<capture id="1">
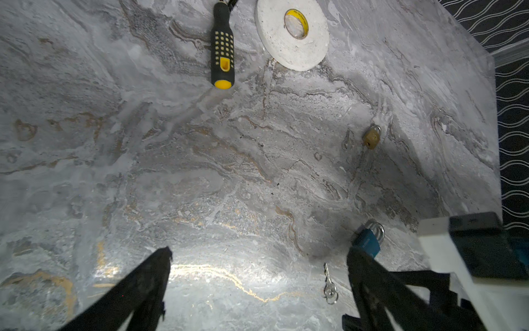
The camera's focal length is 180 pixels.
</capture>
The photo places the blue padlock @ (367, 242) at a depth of 27 centimetres.
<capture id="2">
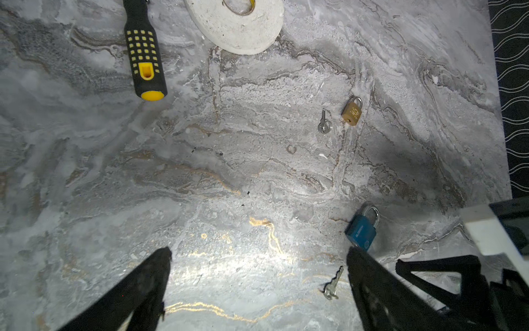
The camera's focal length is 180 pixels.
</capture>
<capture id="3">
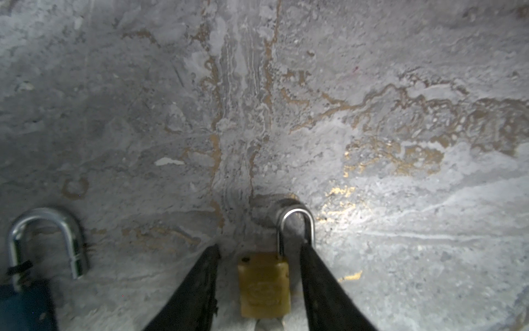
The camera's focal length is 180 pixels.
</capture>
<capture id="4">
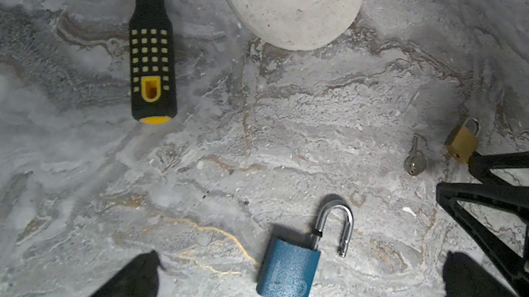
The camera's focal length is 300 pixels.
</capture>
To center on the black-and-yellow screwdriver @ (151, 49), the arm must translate left.
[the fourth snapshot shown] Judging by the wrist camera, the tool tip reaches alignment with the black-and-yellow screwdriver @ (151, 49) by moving up.
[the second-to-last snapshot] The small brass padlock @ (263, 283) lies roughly 1 centimetre from the fingertips.
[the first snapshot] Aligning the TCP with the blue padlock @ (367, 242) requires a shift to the right.
